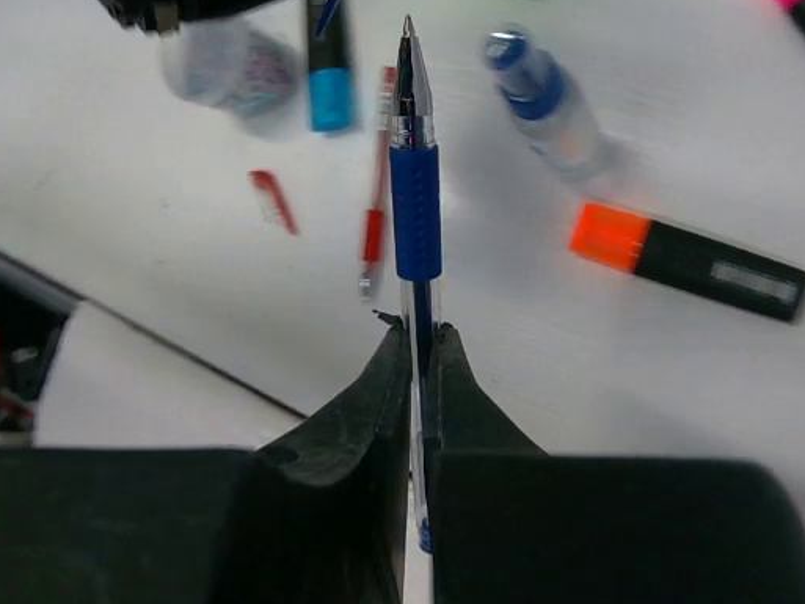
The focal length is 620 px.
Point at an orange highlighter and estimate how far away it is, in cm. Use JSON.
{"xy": [695, 261], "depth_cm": 27.6}
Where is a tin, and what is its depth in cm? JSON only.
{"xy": [231, 65], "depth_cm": 34.0}
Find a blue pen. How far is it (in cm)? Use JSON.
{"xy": [415, 198], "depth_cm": 13.1}
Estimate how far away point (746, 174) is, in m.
0.285
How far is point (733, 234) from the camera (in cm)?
28.5
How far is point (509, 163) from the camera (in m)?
0.327
